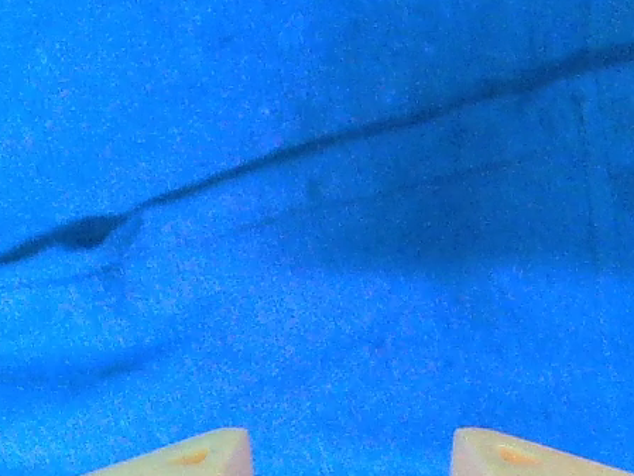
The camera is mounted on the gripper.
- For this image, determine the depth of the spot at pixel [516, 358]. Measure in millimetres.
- Approximately 151 mm.
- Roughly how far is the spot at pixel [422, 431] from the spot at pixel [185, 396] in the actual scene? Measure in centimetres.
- Approximately 7.0 cm.
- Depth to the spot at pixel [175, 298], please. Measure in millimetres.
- Approximately 164 mm.
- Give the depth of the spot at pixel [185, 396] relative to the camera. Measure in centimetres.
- Approximately 16.5 cm.
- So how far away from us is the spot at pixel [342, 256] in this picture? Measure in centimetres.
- Approximately 15.7 cm.
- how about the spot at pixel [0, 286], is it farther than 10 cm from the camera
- Yep.
